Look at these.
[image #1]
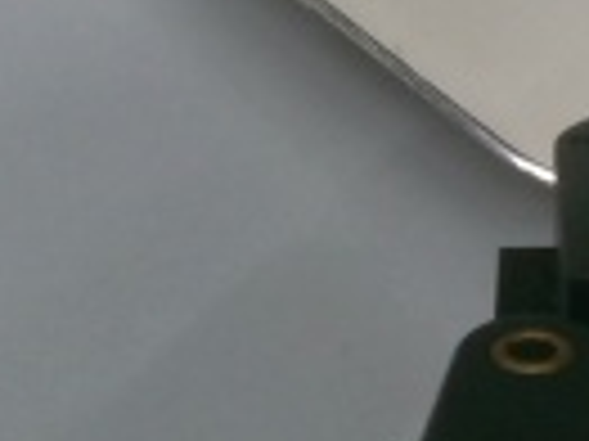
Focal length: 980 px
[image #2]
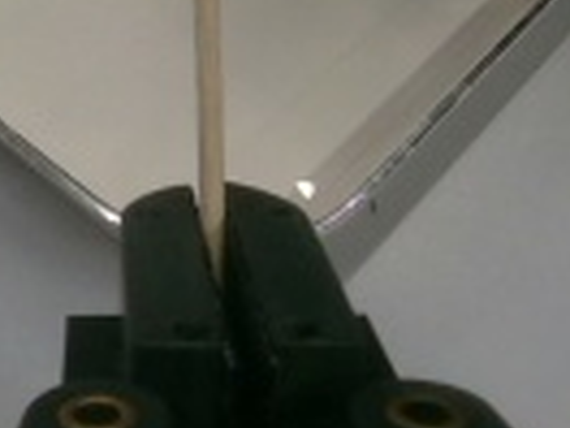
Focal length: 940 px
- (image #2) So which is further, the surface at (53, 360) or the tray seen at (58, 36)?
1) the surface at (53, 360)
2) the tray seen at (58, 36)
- 2)
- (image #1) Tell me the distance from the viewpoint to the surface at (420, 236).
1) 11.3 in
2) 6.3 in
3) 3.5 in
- 2)
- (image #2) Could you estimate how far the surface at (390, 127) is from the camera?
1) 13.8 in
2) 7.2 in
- 2)
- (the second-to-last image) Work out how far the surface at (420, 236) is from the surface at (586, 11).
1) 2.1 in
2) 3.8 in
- 1)
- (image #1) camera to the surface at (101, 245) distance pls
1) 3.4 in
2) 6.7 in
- 2)
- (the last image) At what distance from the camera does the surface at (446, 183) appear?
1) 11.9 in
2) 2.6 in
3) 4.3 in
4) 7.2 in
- 4)
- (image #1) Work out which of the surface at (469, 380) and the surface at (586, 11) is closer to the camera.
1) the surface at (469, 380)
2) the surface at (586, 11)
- 1)
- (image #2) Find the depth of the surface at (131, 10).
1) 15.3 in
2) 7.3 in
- 2)
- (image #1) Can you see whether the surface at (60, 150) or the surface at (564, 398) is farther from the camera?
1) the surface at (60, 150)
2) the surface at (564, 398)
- 1)
